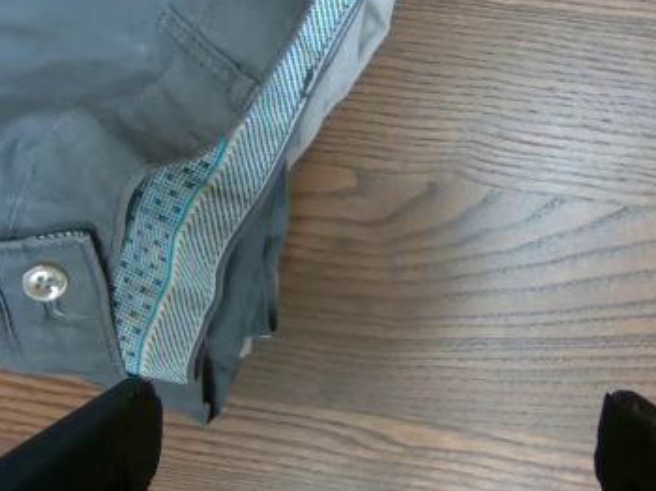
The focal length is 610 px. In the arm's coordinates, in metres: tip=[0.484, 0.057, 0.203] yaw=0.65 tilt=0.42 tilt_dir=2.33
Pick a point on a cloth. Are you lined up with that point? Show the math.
Cloth: pixel (45, 6)
Going straight down, the gripper lands at: (400, 252)
Gap right in the image ≈ -0.130 m
Gap up in the image ≈ 0.099 m
Image right, in the arm's axes = (cos(yaw), sin(yaw)) = (cos(0.65), sin(0.65)) = (0.796, 0.605)
Image up, in the arm's axes = (-sin(yaw), cos(yaw)) = (-0.605, 0.796)
Move = gap right × image right + gap up × image up = -0.130 × (0.796, 0.605) + 0.099 × (-0.605, 0.796) = (-0.163, 0.000) m
Target = tip + move = (0.484, 0.057) + (-0.163, 0.000) = (0.321, 0.057) m
Distance to move = √((-0.163)² + 0.000²) = 0.163 m
Lined up (within 0.02 m)? 0.163 ≥ 0.02, so no
